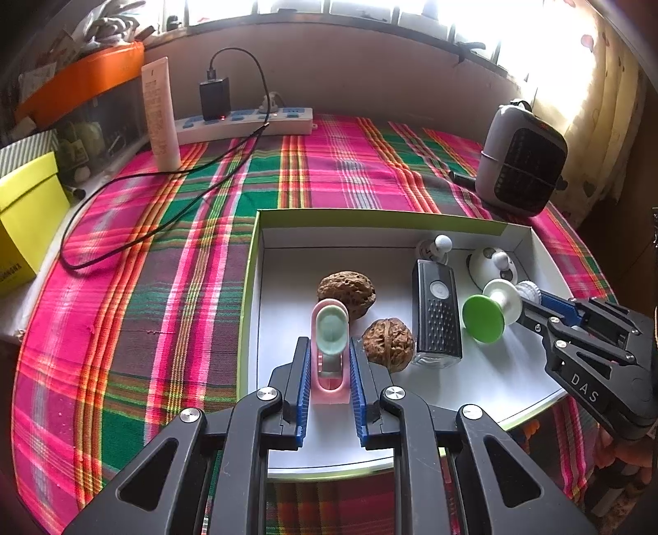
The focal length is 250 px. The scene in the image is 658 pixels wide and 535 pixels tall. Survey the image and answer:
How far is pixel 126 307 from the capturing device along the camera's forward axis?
0.453ft

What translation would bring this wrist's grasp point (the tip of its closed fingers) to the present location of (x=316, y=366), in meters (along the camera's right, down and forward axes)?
(-0.005, 0.002, -0.026)

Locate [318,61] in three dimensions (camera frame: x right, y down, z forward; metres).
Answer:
(-0.021, -0.416, 0.351)

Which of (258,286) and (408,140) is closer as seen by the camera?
(258,286)

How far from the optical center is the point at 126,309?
13.7 cm

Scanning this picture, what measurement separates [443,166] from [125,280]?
39.4 centimetres

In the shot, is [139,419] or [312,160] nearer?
[139,419]

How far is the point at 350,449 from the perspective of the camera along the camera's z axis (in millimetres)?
105

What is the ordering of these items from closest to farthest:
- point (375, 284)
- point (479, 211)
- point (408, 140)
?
point (375, 284) < point (479, 211) < point (408, 140)

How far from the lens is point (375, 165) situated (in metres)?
0.275

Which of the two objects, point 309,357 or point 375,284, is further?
point 375,284

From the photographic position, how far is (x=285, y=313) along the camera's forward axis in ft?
0.485

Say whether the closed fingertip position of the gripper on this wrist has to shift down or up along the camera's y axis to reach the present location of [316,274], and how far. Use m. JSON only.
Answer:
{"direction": "up", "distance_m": 0.038}

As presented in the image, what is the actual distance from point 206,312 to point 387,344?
108 mm

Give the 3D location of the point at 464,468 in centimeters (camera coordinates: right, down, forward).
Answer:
(3.7, 5.2, 4.8)

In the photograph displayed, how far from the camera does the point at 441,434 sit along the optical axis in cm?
6.2

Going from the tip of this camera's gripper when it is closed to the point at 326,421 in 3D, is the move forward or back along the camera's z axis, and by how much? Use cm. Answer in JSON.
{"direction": "back", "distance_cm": 1.8}

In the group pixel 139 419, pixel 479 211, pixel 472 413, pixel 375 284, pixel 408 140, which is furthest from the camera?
pixel 408 140

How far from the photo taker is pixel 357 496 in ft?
0.296

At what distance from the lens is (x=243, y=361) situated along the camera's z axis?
0.099m

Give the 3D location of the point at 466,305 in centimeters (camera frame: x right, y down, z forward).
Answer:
(8.7, 1.6, 14.4)

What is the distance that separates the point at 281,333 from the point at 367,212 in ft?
0.307

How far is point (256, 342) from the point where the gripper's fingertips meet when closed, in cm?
3.8

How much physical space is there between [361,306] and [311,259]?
0.058m

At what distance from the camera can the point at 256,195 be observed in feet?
0.716

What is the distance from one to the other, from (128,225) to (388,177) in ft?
0.903

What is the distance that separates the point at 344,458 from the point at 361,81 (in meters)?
0.564
